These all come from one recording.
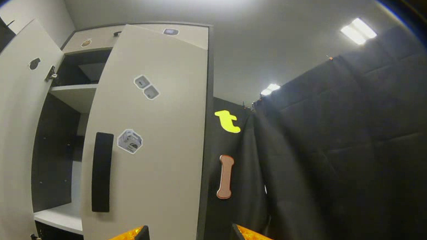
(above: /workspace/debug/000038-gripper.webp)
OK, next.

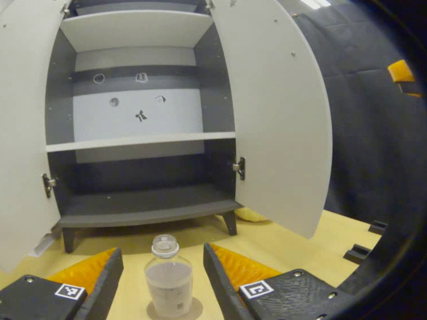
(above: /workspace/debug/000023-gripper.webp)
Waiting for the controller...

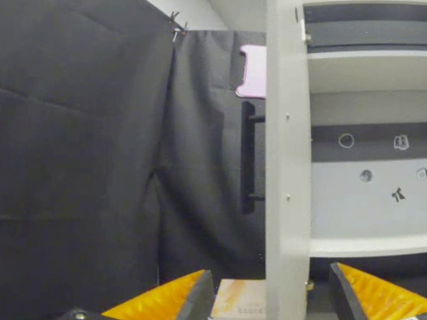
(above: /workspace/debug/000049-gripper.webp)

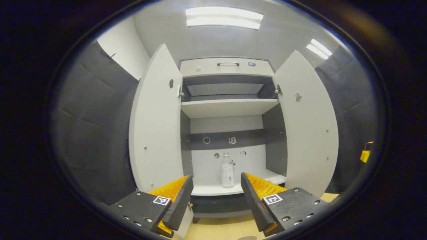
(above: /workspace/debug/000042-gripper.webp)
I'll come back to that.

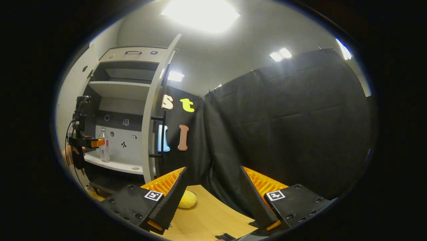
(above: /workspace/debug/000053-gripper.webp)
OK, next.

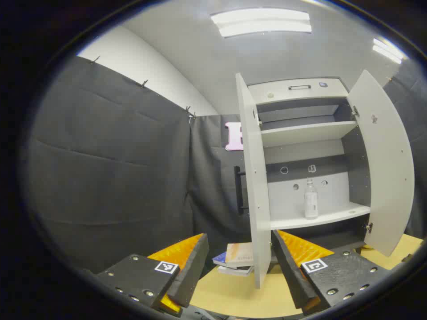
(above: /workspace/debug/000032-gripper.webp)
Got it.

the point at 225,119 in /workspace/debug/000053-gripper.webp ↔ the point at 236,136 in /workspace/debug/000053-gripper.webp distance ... 25.3 cm.
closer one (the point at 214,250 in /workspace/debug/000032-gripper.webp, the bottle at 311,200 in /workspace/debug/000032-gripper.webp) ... The bottle at 311,200 in /workspace/debug/000032-gripper.webp.
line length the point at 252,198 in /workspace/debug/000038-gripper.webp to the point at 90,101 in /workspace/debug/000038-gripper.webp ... 114.1 cm.
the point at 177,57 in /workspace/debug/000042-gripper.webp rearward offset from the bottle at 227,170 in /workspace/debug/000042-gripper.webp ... 142.7 cm.
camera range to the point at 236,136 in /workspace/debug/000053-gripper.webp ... 102.0 cm.
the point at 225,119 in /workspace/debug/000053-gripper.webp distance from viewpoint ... 116.2 cm.
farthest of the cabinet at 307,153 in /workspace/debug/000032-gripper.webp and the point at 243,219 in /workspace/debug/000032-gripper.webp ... The point at 243,219 in /workspace/debug/000032-gripper.webp.
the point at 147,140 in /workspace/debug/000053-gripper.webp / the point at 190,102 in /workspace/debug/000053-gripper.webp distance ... 127.4 cm.
